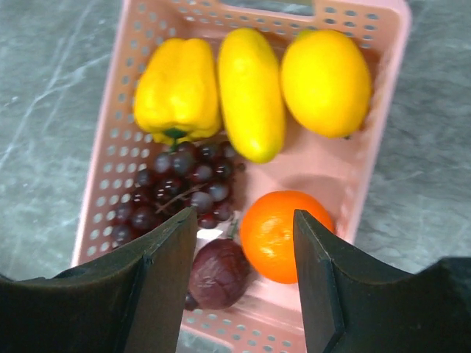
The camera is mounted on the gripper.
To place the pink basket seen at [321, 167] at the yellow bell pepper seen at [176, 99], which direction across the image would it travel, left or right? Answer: left
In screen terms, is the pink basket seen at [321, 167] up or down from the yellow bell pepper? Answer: down
